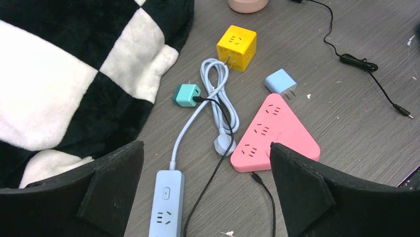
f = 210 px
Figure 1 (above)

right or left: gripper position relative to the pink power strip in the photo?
left

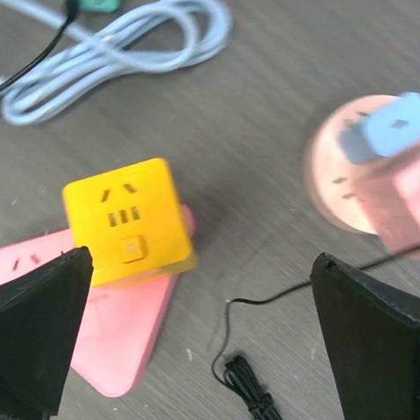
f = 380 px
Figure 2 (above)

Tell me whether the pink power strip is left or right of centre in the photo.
left

